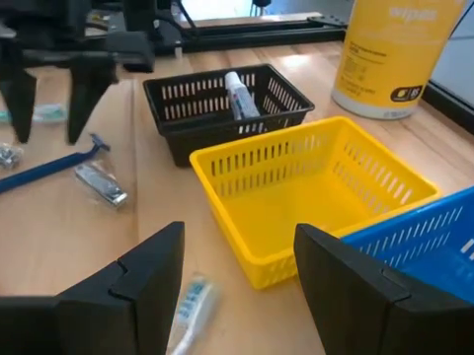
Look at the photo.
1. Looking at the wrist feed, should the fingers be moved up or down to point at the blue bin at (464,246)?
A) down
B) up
A) down
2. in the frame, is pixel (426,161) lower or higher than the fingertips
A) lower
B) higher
B) higher
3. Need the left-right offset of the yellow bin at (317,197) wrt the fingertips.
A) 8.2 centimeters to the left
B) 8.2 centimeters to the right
B) 8.2 centimeters to the right
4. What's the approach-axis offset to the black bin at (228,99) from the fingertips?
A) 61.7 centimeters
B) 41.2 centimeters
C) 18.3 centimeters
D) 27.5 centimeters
D) 27.5 centimeters
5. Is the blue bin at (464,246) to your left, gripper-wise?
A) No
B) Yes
A) No
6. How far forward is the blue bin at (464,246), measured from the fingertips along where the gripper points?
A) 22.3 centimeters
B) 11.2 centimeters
B) 11.2 centimeters
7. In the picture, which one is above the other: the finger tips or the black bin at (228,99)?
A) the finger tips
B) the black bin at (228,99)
B) the black bin at (228,99)
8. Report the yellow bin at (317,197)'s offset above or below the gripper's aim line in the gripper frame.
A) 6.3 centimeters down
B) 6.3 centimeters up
A) 6.3 centimeters down
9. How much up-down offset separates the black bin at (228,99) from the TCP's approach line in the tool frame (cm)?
1.4 centimeters up
